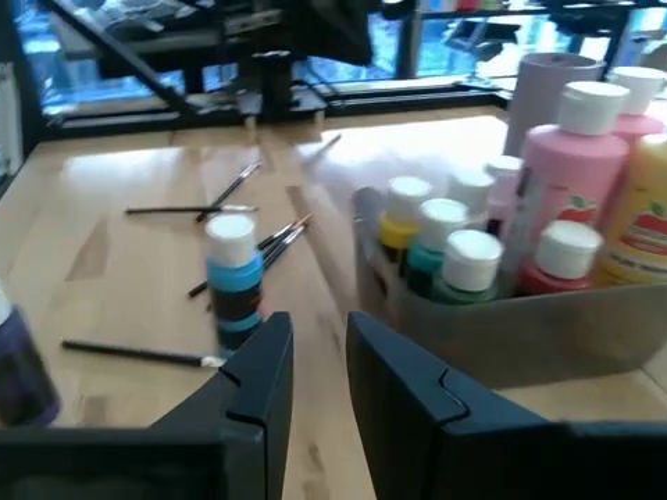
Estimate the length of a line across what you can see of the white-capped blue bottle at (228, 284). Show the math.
Actual size ≈ 3.1 cm
Opposite edges: (209, 284), (260, 284)
Apparent size = 260 − 209 = 51 px
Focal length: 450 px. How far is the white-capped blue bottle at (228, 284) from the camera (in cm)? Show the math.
Distance from the camera = focal length × actual size ÷ apparent size = 450 × 3.1 ÷ 51 = 27.4 cm
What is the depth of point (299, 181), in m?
0.53
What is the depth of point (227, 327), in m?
0.28
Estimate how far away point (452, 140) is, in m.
0.63
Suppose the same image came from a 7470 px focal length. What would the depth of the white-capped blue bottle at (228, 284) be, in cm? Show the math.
Distance from the camera = focal length × actual size ÷ apparent size = 7470 × 3.1 ÷ 51 = 454.1 cm
